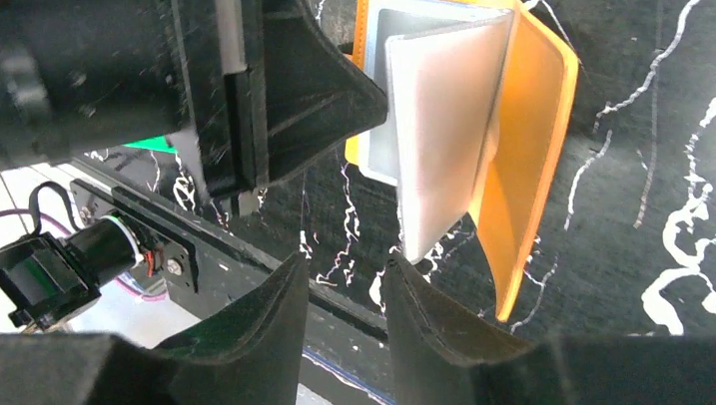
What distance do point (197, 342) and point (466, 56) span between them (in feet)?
0.473

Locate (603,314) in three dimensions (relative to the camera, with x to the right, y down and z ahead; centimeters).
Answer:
(12.9, 5.9, 22.9)

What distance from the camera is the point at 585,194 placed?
0.204 metres

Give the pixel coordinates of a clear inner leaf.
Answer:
(445, 128)

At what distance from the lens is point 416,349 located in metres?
0.066

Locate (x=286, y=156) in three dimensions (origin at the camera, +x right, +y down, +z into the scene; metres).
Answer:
(-0.029, -0.019, 0.175)

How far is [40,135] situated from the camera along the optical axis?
0.109m

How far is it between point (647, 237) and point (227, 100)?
19.1 centimetres

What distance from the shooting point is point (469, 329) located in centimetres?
8.0

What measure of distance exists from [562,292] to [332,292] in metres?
0.170

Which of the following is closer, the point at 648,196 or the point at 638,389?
the point at 638,389

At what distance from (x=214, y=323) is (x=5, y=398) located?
0.055 meters

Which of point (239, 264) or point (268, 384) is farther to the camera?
point (239, 264)

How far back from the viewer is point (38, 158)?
0.380ft

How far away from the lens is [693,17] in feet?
0.509

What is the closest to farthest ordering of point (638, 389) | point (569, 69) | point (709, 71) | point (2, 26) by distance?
point (638, 389)
point (2, 26)
point (569, 69)
point (709, 71)

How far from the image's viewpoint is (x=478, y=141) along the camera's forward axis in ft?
0.650

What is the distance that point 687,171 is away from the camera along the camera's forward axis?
0.178 metres
